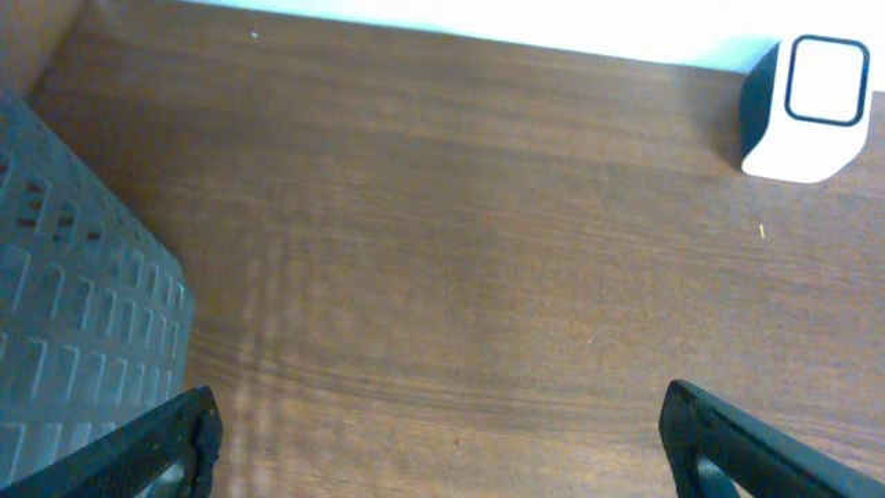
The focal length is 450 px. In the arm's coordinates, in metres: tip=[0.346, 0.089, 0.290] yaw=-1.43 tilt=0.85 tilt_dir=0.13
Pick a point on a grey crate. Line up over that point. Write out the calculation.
Grey crate: pixel (97, 302)
Spot straight below the gripper: (435, 431)
Offset right in the image: about -0.204 m
Offset up in the image: about 0.066 m
Image right, in the arm's axes = (cos(yaw), sin(yaw)) = (cos(-1.43), sin(-1.43)) = (0.140, -0.990)
Image up, in the arm's axes = (-sin(yaw), cos(yaw)) = (0.990, 0.140)
Move = offset right * image right + offset up * image up = -0.204 * (0.140, -0.990) + 0.066 * (0.990, 0.140) = (0.037, 0.211) m
New position = tip + move = (0.346, 0.089) + (0.037, 0.211) = (0.383, 0.300) m
Length of the move = sqrt(0.037^2 + 0.211^2) = 0.214 m
Lined up before the move (within 0.02 m)? 0.214 >= 0.02, so no
